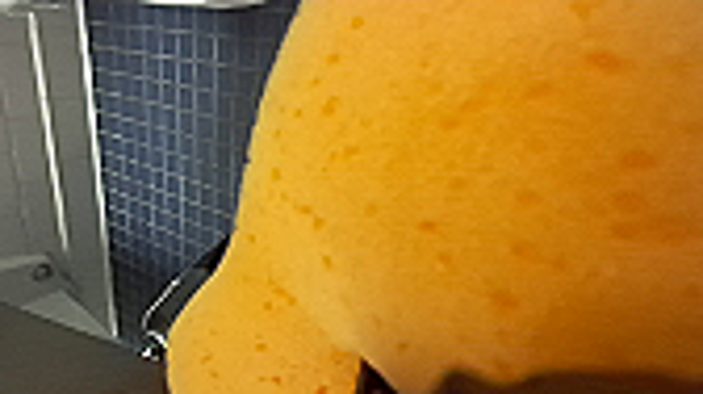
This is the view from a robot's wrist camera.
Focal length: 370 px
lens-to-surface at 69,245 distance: 97 cm
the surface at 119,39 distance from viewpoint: 79 cm
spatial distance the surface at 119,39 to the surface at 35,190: 42 cm
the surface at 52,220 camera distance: 92 cm
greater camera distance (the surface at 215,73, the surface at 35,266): the surface at 35,266
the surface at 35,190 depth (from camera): 87 cm
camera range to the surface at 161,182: 86 cm
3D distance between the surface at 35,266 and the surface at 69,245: 10 cm
